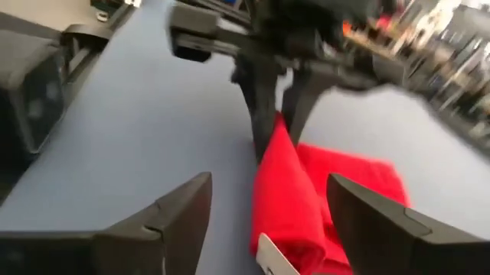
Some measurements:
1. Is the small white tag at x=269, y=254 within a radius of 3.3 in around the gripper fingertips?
yes
